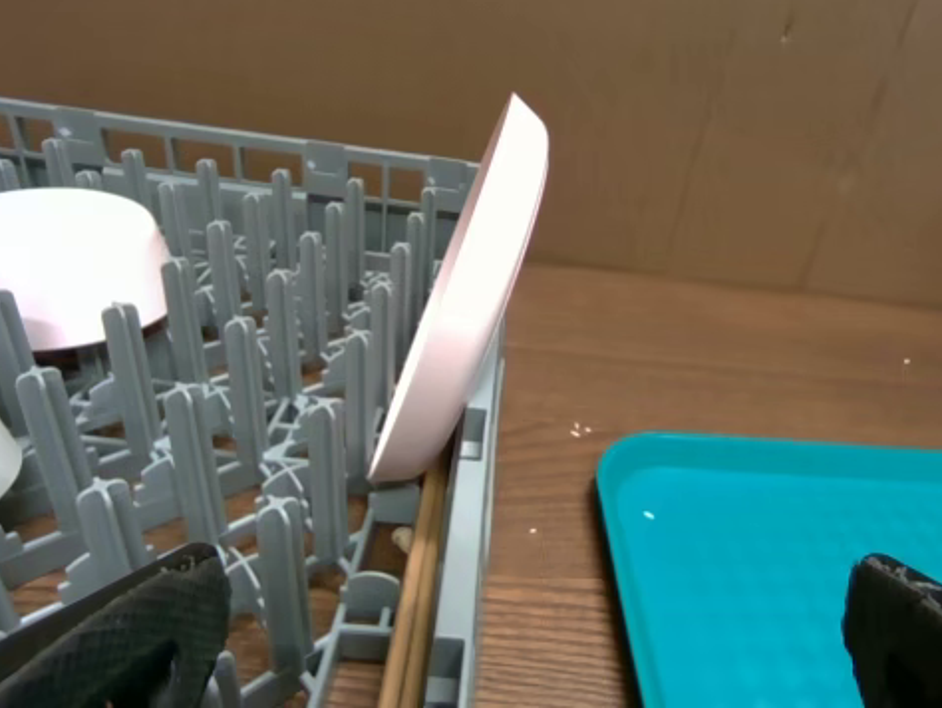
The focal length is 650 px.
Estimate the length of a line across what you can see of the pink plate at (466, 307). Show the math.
Real size ≈ 15.0 cm
Opposite edges: (400, 480), (536, 117)
Apparent size = √((536 - 400)² + (480 - 117)²) = 388 px
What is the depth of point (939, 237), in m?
0.62
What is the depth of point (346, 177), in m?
0.50
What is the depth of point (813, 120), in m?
0.56
